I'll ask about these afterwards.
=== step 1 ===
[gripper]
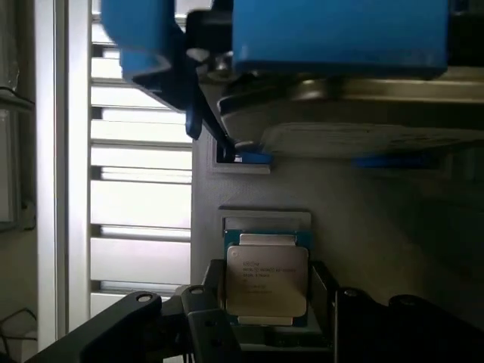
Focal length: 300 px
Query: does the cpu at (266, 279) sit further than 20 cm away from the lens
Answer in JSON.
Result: {"result": false}
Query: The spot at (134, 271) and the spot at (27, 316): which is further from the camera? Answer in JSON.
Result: {"result": "spot at (27, 316)"}
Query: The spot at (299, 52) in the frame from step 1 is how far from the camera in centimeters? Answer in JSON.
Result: {"result_cm": 3.5}
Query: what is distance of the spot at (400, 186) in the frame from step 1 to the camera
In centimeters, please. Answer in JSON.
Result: {"result_cm": 18.8}
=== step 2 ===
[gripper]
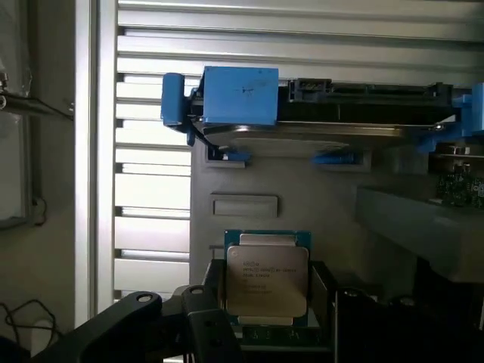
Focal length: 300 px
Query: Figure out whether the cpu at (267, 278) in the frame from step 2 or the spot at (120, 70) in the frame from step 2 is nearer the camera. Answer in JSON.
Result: {"result": "cpu at (267, 278) in the frame from step 2"}
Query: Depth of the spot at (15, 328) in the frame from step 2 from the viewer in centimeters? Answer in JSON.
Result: {"result_cm": 115.9}
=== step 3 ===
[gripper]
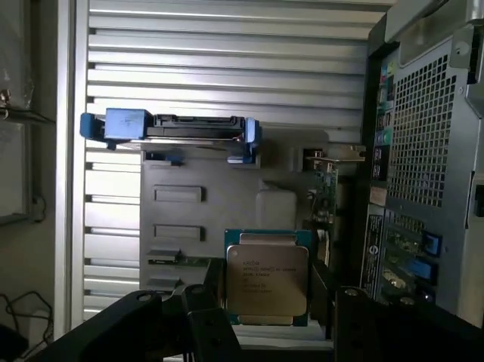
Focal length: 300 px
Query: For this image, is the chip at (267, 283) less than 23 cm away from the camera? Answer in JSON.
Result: {"result": true}
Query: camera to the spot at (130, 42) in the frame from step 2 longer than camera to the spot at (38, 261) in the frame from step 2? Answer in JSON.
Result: {"result": false}
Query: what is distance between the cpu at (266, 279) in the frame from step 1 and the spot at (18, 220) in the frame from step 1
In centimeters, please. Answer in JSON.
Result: {"result_cm": 113.6}
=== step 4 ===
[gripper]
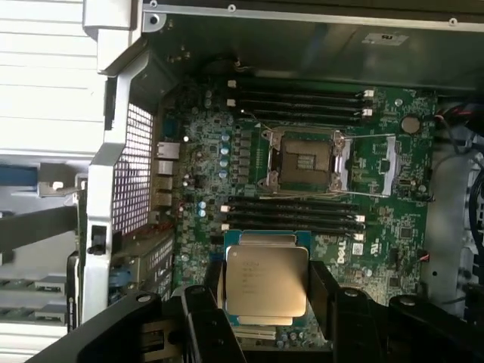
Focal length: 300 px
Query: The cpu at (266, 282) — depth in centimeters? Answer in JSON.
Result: {"result_cm": 13.7}
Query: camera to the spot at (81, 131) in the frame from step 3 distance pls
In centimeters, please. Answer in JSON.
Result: {"result_cm": 19.0}
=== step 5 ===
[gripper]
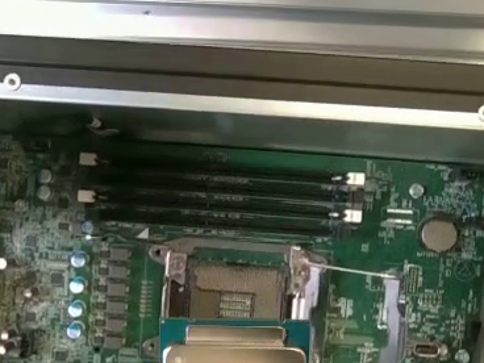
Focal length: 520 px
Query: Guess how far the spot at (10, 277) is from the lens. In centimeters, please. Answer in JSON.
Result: {"result_cm": 29.2}
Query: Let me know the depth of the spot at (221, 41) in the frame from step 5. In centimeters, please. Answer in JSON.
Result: {"result_cm": 15.7}
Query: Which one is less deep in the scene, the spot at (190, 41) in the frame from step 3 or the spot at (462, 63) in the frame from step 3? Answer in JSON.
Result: {"result": "spot at (462, 63) in the frame from step 3"}
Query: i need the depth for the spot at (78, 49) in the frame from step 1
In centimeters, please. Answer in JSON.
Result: {"result_cm": 19.4}
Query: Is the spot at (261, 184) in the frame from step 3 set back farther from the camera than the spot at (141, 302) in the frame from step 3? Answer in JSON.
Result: {"result": true}
